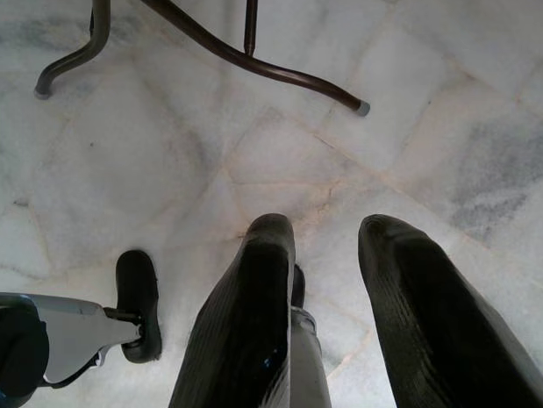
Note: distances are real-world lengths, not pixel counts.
Estimate the distance that separates pixel (45, 336) and pixel (114, 109). Round it.
approximately 0.47 meters
From where the camera sits, does pixel (45, 336) lie nearer than pixel (287, 149)? True or false?
true
Not the pixel distance, the real one: how far is pixel (38, 309) from pixel (328, 53)? Round it.
approximately 0.61 meters
please estimate depth for pixel (183, 16)
Round it.
approximately 0.45 meters
Can you estimate how far pixel (183, 16) is from pixel (287, 149)? Round it.
approximately 0.28 meters
How far is pixel (114, 109) from me, looking through this camera? Round it.
approximately 0.69 meters
Can you tell how far pixel (328, 53) is from the camera? Round it.
approximately 0.67 meters
